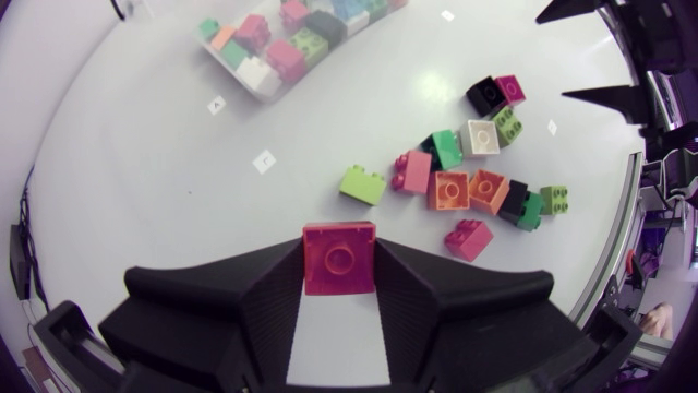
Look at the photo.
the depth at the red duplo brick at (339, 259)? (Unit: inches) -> Seen from the camera, the red duplo brick at (339, 259) lies at a depth of 3.9 inches.
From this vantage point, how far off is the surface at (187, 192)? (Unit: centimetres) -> The surface at (187, 192) appears at a camera distance of 21.3 centimetres.
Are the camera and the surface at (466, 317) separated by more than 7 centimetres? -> Nope.
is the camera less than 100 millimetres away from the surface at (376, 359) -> Nope.
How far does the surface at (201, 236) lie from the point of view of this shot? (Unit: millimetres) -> The surface at (201, 236) is at a depth of 207 millimetres.
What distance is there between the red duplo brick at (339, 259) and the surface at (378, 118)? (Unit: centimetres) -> A string stretched from the red duplo brick at (339, 259) to the surface at (378, 118) would measure 15.6 centimetres.
